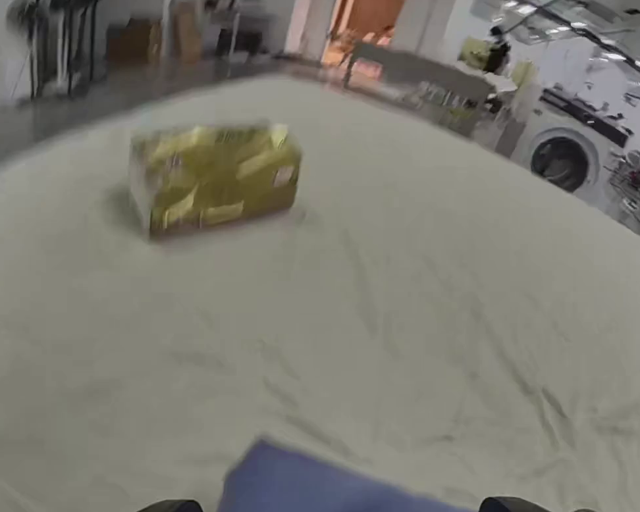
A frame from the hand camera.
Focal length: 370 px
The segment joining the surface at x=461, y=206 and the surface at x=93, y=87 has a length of 3910 mm.
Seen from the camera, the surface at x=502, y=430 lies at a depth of 229 mm.
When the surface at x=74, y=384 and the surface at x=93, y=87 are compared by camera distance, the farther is the surface at x=93, y=87.
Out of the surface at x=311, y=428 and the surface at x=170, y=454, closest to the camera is the surface at x=170, y=454.
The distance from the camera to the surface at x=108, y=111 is 2488 mm.
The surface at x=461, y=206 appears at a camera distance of 536 mm.
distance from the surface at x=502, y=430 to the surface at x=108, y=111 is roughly 3129 mm
